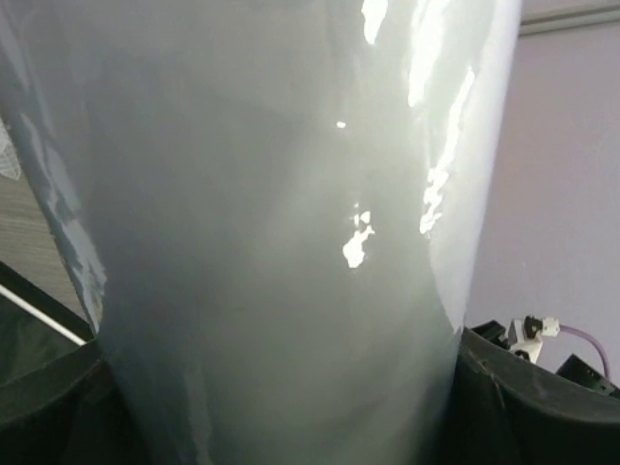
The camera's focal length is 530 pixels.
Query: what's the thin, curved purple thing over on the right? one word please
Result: cable
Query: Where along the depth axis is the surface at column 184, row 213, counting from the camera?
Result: 62 mm.
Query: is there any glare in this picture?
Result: yes, there are bright white reflections on the shiny surface in the middle.
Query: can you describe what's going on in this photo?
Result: a big, glossy, pale grey object that narrows toward the bottom fills most of the view, with dark gripper parts on either side of its lower end. behind it there's a plain pale wall on the right, and a dark surface with a light edge at the lower left. a thin purple cable with a whitish connector shows at the right.
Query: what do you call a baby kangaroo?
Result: a joey
